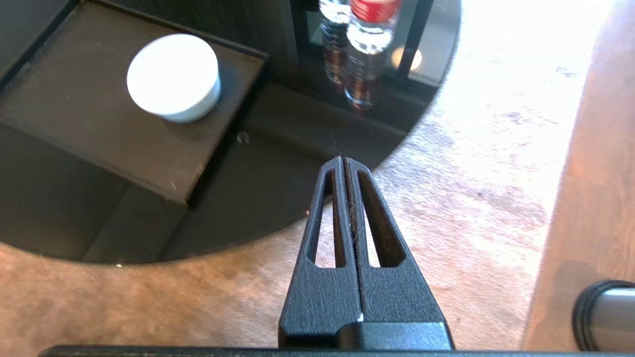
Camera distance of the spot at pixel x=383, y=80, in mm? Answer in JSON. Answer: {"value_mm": 469}
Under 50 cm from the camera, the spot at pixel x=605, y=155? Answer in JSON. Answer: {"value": false}
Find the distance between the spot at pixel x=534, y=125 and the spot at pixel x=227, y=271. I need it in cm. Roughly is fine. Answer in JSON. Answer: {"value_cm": 93}
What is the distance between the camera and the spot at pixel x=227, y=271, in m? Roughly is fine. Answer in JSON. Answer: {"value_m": 0.81}
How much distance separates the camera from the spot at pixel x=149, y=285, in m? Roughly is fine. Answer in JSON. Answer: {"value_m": 0.81}
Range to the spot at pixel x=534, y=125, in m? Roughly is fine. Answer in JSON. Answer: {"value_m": 0.90}
